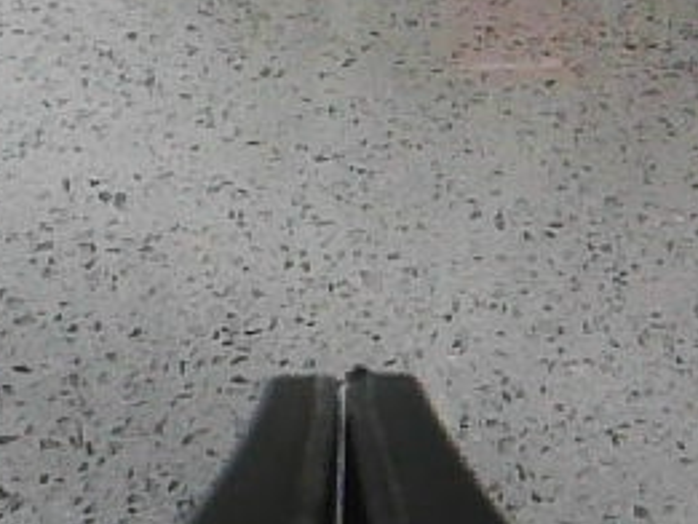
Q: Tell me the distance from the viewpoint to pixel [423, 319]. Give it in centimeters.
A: 27.1 centimeters
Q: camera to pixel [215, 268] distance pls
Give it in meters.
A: 0.272 meters
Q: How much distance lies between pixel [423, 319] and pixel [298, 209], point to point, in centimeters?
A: 3.7 centimeters
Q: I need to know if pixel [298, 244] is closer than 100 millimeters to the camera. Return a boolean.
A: False
